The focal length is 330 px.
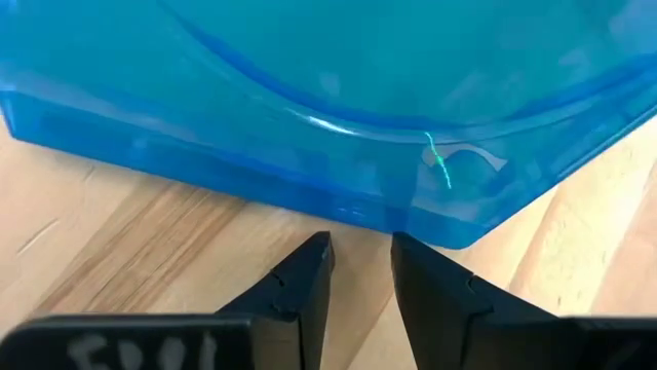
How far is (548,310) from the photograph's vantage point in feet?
0.386

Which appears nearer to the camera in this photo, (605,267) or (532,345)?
(532,345)

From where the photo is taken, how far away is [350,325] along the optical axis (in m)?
0.105

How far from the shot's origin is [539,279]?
11.8 centimetres

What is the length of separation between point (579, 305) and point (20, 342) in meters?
0.155

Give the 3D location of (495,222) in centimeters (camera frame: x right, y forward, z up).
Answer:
(5.7, 11.6, -1.2)

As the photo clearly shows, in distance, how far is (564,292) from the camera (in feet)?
0.394

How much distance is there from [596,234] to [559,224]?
0.017m

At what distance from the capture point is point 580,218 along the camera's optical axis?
0.396 ft

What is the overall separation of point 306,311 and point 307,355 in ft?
0.037

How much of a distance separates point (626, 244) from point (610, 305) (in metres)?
0.024

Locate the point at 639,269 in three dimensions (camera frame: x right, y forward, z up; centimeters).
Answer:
(11.9, 12.8, -3.1)

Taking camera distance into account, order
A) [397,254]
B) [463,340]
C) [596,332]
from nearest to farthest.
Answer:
[596,332], [463,340], [397,254]

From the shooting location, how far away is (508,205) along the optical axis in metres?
0.116

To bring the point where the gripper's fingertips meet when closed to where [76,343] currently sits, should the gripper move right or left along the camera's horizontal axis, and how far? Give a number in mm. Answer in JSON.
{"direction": "left", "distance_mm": 38}

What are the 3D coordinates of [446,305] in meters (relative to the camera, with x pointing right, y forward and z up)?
(0.023, 0.066, -0.023)

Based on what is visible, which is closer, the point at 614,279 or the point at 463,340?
the point at 463,340

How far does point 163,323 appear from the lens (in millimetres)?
35

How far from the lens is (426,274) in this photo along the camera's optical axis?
0.251 feet

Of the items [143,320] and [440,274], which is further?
[440,274]

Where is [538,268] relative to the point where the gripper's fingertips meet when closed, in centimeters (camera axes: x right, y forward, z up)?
(6.4, 0.8, -0.9)

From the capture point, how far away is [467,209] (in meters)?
0.116

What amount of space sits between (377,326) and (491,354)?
0.058m

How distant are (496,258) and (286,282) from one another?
81 millimetres

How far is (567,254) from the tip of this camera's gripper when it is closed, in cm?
7.7

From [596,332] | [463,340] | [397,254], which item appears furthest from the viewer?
[397,254]
